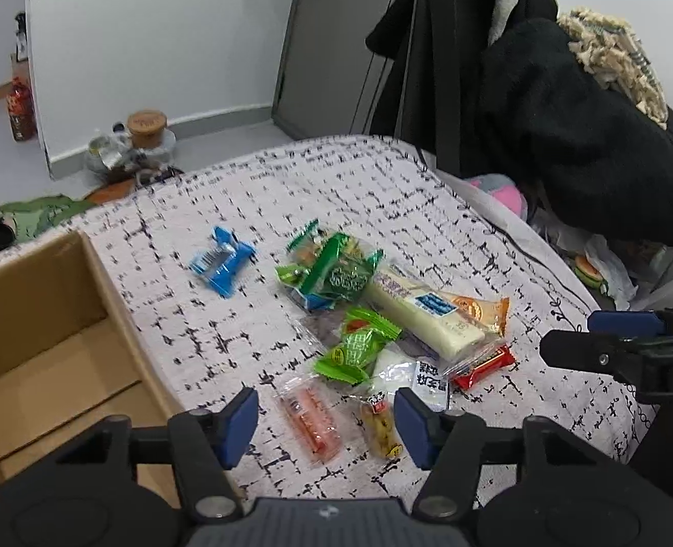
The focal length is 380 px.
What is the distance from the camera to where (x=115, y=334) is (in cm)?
26.3

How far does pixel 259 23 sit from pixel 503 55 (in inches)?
43.10

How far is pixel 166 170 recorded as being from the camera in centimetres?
94.2

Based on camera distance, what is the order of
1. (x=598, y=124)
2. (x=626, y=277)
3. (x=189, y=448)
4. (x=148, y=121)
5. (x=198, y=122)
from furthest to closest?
(x=198, y=122), (x=148, y=121), (x=626, y=277), (x=598, y=124), (x=189, y=448)

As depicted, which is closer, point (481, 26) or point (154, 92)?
point (481, 26)

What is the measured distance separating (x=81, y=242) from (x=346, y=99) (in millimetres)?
1141

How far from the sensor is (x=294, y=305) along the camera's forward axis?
325 millimetres

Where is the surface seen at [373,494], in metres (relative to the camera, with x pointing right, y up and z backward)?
(0.026, -0.148, -0.223)

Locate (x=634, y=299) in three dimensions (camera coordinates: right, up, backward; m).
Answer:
(0.520, -0.032, -0.507)

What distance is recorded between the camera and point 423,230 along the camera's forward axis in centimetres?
42.8

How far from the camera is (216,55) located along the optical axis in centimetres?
116.8

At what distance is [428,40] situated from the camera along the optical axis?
468 millimetres

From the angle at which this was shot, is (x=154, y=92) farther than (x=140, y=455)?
Yes

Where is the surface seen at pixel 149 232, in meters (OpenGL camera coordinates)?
(-0.184, 0.044, -0.342)

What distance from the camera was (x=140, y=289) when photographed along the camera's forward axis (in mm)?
303

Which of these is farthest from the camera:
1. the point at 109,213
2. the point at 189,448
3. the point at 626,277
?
the point at 626,277

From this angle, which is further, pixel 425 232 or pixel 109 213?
pixel 425 232

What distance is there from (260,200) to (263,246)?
6.7cm

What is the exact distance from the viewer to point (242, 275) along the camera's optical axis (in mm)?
336

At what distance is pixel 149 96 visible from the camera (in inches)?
43.92

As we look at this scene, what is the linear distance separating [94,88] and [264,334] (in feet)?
3.92

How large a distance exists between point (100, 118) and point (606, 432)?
1505 millimetres

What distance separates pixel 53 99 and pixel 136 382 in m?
1.19
